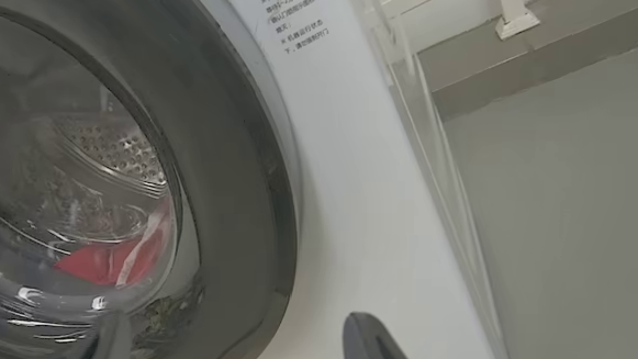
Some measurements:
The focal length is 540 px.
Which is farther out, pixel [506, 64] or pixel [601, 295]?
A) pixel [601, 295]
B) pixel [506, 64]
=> B)
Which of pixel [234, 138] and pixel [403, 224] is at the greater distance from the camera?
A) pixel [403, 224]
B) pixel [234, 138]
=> A)
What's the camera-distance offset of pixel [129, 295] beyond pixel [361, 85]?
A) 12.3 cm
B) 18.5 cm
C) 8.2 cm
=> A)
